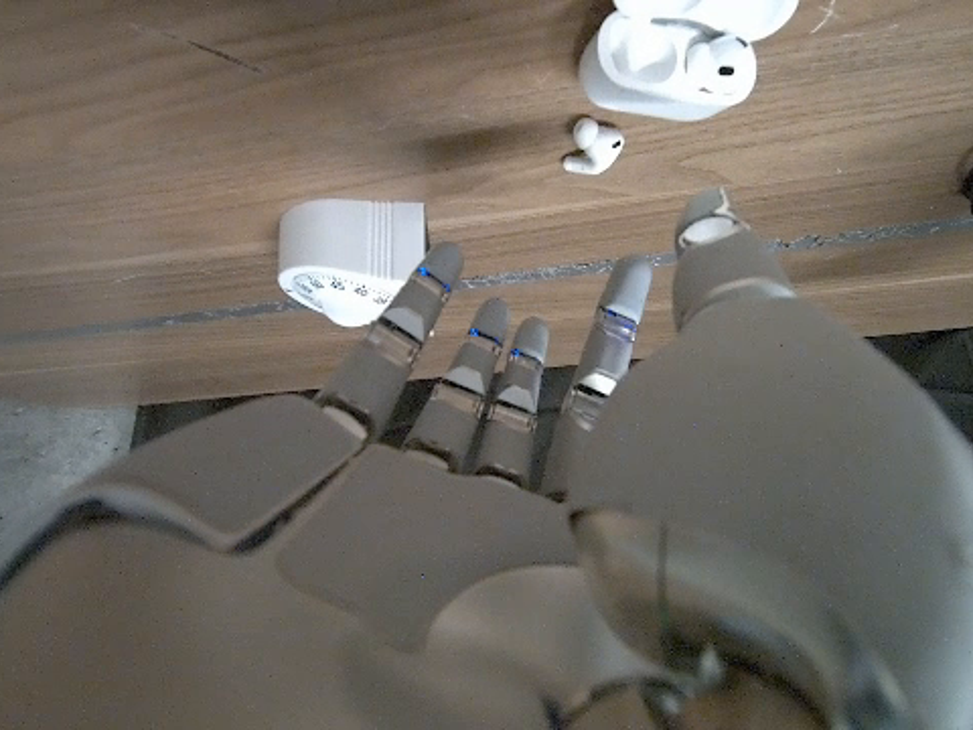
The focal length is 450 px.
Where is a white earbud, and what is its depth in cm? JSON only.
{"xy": [596, 138], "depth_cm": 20.3}
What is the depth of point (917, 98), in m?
0.201
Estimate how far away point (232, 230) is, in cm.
26.1
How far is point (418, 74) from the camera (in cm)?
17.4
